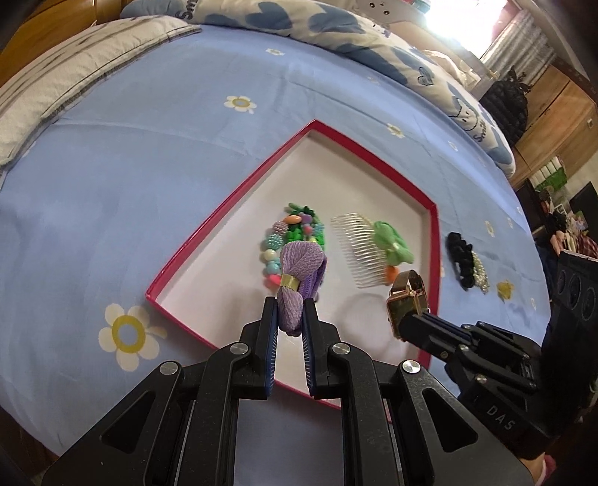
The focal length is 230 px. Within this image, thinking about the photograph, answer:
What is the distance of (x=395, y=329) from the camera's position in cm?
14.5

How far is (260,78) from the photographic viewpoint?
0.330 m

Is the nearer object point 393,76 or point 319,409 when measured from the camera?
point 319,409

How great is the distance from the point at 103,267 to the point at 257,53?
0.535 m

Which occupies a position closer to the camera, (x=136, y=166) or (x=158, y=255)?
(x=158, y=255)

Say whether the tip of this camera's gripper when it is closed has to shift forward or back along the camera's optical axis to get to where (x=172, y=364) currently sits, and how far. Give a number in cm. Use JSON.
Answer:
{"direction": "back", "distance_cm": 6.3}

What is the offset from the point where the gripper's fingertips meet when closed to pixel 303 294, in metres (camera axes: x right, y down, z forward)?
(0.008, -0.009, -0.011)

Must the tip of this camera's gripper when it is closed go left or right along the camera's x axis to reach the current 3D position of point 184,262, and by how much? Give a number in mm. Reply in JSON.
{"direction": "left", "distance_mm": 72}

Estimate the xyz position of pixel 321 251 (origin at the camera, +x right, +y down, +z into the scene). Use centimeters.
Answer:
(1.8, 0.3, 12.4)

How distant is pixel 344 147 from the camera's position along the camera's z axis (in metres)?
0.289

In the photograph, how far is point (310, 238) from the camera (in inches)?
7.42

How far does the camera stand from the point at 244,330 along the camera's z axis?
3.73 inches

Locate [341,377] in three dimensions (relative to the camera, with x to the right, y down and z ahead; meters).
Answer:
(0.018, 0.045, 0.068)

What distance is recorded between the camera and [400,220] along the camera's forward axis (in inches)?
10.72

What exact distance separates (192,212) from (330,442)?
0.217 meters

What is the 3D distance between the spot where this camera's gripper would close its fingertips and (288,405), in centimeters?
7.6

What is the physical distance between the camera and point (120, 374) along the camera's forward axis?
0.104m

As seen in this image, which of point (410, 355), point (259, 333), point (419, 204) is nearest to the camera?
point (259, 333)

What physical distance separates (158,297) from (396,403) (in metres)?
0.145

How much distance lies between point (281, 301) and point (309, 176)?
0.175 meters

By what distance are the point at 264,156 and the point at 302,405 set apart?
0.240 meters

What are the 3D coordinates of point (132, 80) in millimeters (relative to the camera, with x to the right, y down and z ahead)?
(-260, -276, 240)

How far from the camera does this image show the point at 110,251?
0.140 meters

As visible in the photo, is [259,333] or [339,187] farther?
[339,187]

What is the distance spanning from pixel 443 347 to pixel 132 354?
19.7 centimetres

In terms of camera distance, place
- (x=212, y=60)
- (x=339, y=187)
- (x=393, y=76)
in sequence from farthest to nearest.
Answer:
(x=393, y=76), (x=212, y=60), (x=339, y=187)

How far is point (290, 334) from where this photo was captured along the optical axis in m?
0.110
